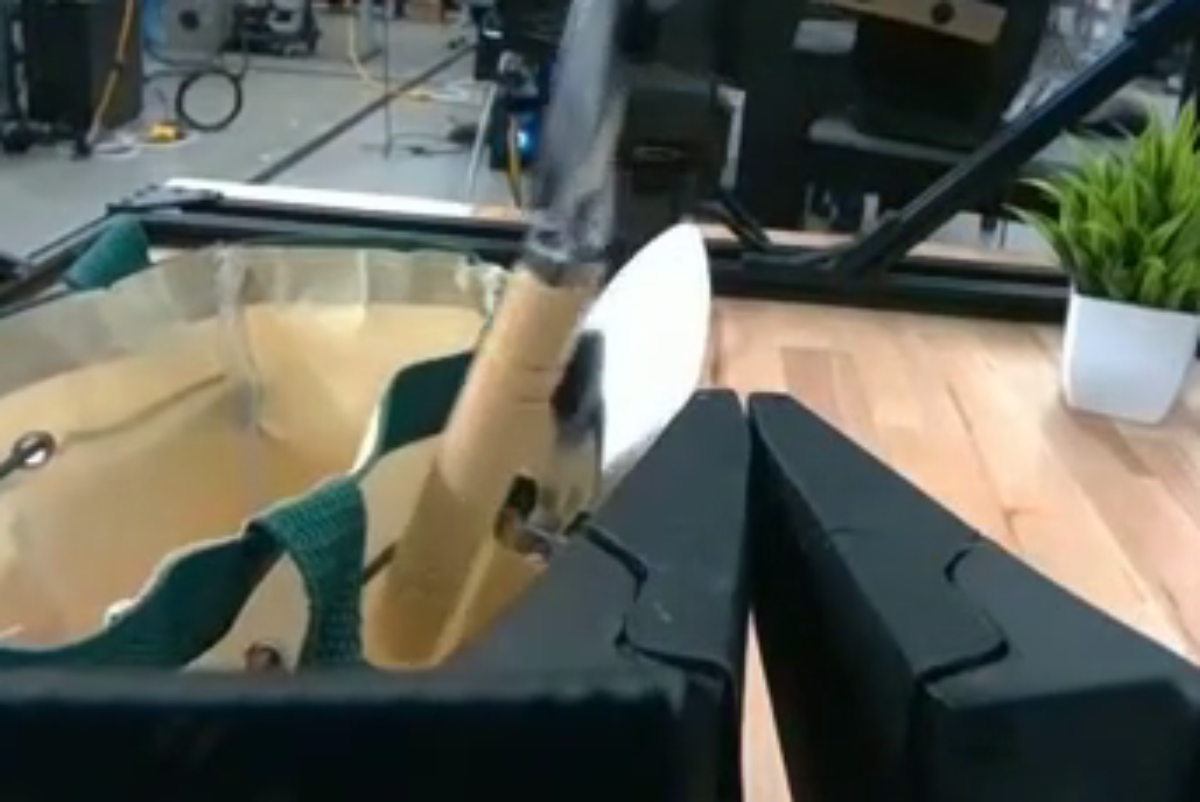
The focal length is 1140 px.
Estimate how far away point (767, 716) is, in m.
0.313
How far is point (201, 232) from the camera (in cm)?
64.0
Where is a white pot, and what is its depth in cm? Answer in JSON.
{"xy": [1128, 351], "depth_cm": 49.5}
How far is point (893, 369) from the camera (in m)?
0.512
